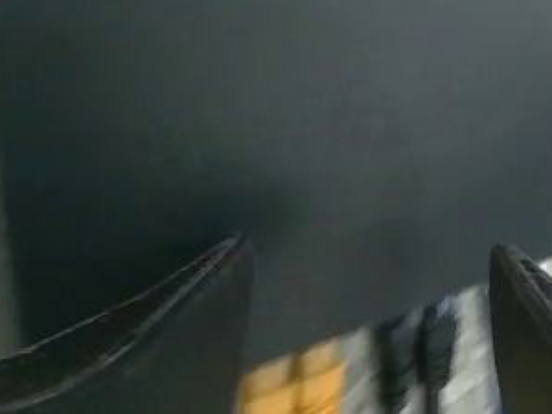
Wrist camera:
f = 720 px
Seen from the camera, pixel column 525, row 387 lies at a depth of 4.1 in.
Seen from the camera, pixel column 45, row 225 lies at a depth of 5.4 in.
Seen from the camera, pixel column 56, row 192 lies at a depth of 5.3 in.
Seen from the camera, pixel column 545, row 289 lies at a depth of 4.3 in.
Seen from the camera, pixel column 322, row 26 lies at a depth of 6.1 in.
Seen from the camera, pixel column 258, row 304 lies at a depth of 6.4 in.
